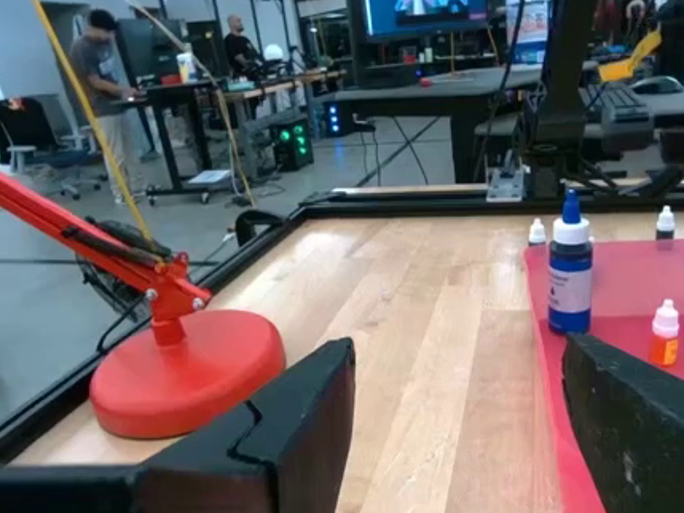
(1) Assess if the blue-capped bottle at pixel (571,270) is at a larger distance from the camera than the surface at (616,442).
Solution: yes
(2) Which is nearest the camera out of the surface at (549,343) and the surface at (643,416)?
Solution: the surface at (643,416)
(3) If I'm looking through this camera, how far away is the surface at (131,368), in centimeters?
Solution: 42.0 cm
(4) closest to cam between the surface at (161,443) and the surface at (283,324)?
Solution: the surface at (161,443)
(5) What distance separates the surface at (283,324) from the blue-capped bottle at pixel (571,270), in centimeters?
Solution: 27.2 cm
